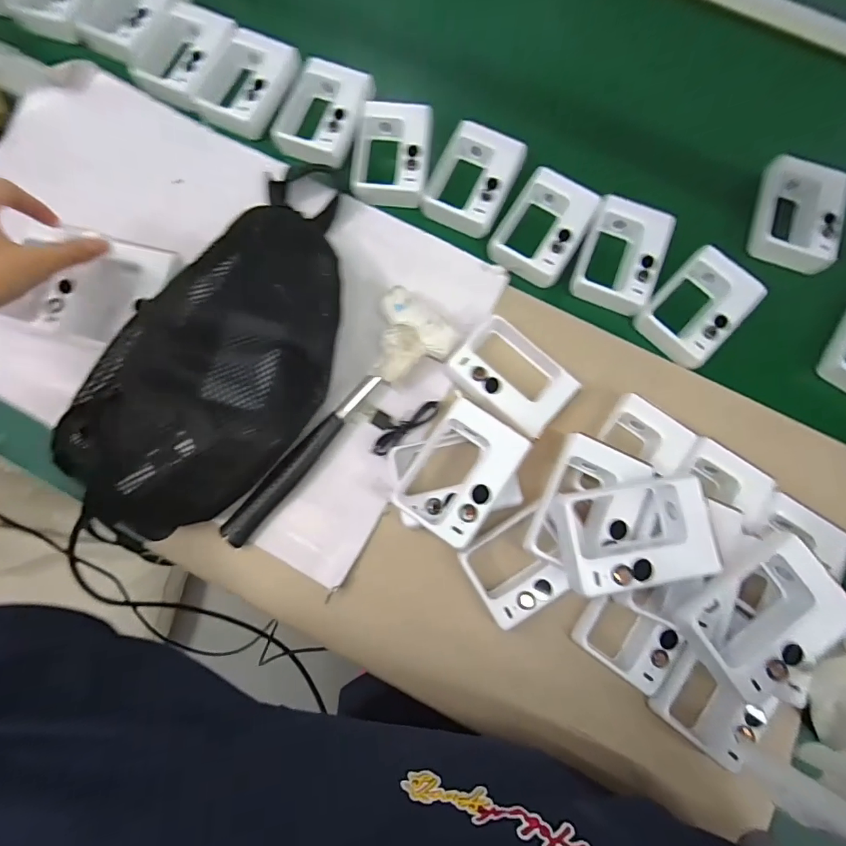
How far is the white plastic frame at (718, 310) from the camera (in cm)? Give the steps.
Opposite edges: (738, 265), (661, 353)
Actual size ≈ 10.3 cm
Size in pixels = √((738 − 661)² + (353 − 265)²) = 117 px
Focal length ≈ 460 px
Depth = focal length × actual size ÷ size in pixels = 460 × 10.3 ÷ 117 = 40.5 cm
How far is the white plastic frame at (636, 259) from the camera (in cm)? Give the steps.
Opposite edges: (641, 204), (603, 308)
Actual size ≈ 10.1 cm
Size in pixels = √((641 − 603)² + (308 − 204)²) = 111 px
Depth = focal length × actual size ÷ size in pixels = 460 × 10.1 ÷ 111 = 41.9 cm
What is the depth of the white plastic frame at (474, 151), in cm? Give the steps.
Opposite edges: (496, 132), (448, 228)
Actual size ≈ 10.0 cm
Size in pixels = √((496 − 448)² + (228 − 132)²) = 107 px
Depth = focal length × actual size ÷ size in pixels = 460 × 10.0 ÷ 107 = 43.0 cm
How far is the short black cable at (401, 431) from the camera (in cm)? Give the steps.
Opposite edges: (372, 452), (438, 401)
Actual size ≈ 7.0 cm
Size in pixels = √((438 − 372)² + (452 − 401)²) = 83 px
Depth = focal length × actual size ÷ size in pixels = 460 × 7.0 ÷ 83 = 38.8 cm
